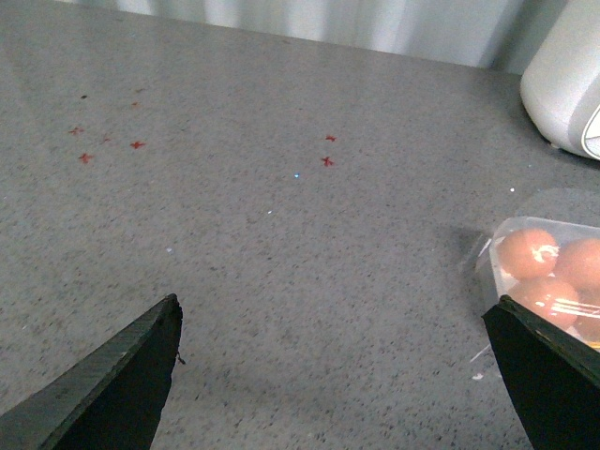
Q: So how far away from us is the box at x=548, y=272 in this picture? (in mm)
A: I'd say 280 mm.
Q: Tell me the distance between the camera and pixel x=435, y=176. (in mm)
A: Somewhere near 438 mm.
Q: Compute the depth of pixel x=379, y=93 in camera coordinates. (in mm)
A: Roughly 573 mm from the viewpoint.
Q: Which has more distance from the camera: pixel x=537, y=298 or pixel x=376, y=148?
A: pixel x=376, y=148
Q: What's the distance to pixel x=571, y=339 from the camera position? (in mm)
A: 79 mm, roughly.
